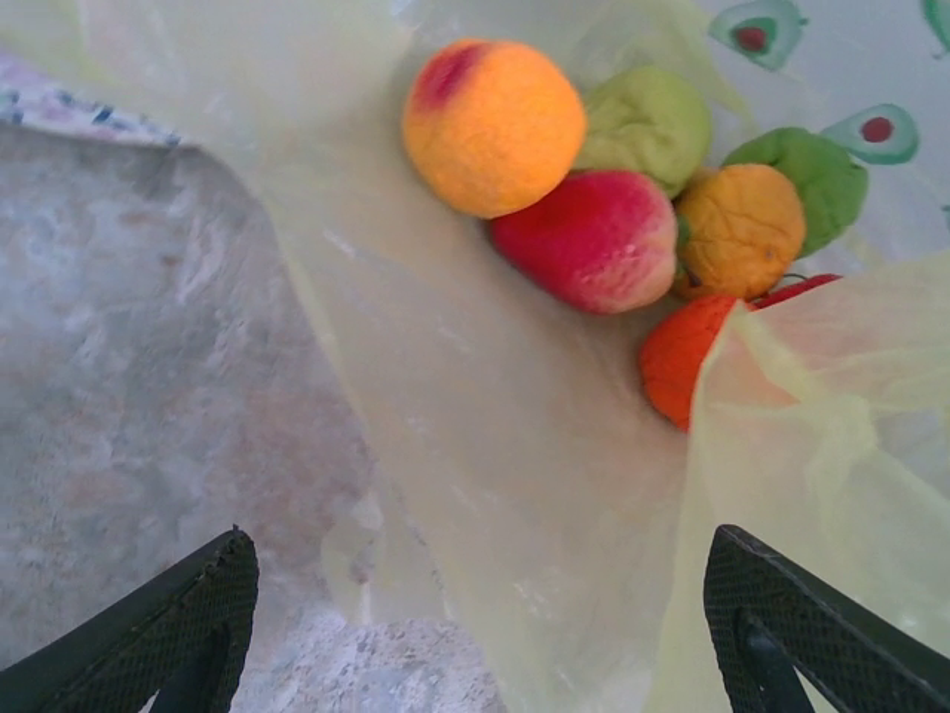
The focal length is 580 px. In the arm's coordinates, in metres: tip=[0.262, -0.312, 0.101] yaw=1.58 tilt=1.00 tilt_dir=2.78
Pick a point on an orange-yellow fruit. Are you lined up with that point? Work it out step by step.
Orange-yellow fruit: pixel (493, 125)
Spot straight below the gripper: (321, 587)
Gap right in the image ≈ 0.027 m
Gap up in the image ≈ 0.143 m
Image right, in the arm's axes = (cos(yaw), sin(yaw)) = (cos(1.58), sin(1.58)) = (-0.009, 1.000)
Image up, in the arm's axes = (-sin(yaw), cos(yaw)) = (-1.000, -0.009)
Move = gap right × image right + gap up × image up = 0.027 × (-0.009, 1.000) + 0.143 × (-1.000, -0.009) = (-0.143, 0.026) m
New position = tip + move = (0.262, -0.312) + (-0.143, 0.026) = (0.119, -0.286) m
Length of the move = √((-0.143)² + 0.026²) = 0.145 m
Lined up (within 0.02 m)? 0.145 ≥ 0.02, so no
